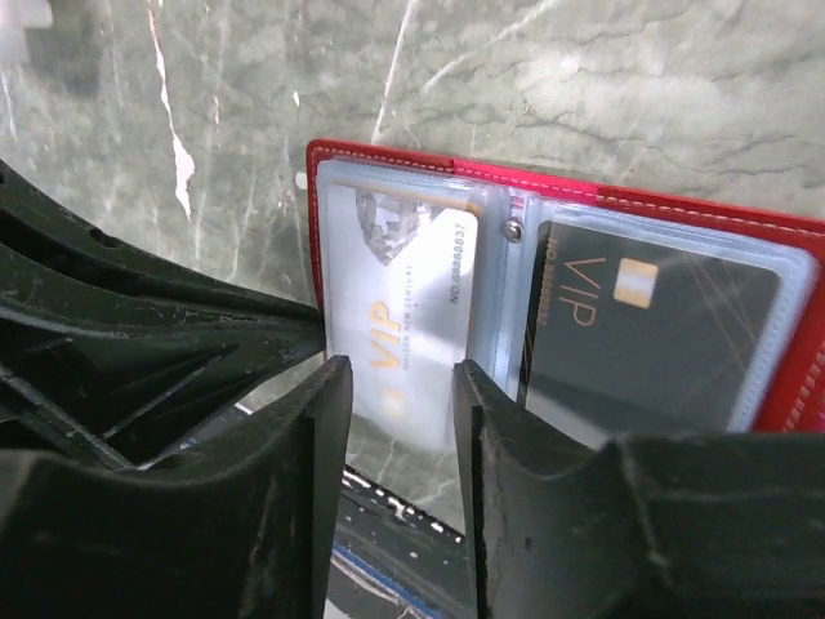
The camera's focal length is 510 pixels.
Q1. Cropping away the half of the image with the part of the grainy red card holder @ (794,402), which half would be kept, left or right?
A1. left

Q2. To push the grainy red card holder @ (794,402) off the nearer of the photo's left and right edges, which side of it do I poke, left or right?
A2. left

